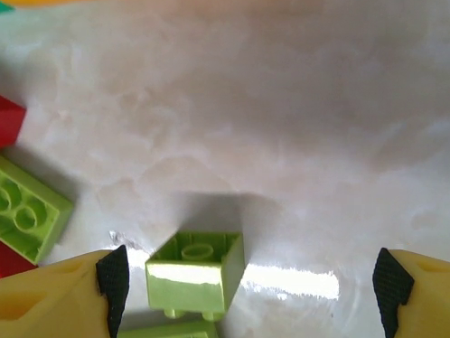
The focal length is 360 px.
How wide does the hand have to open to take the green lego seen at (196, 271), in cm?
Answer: 3.8 cm.
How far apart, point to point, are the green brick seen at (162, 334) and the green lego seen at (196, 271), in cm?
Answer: 5.6 cm.
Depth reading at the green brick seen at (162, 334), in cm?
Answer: 16.3 cm.
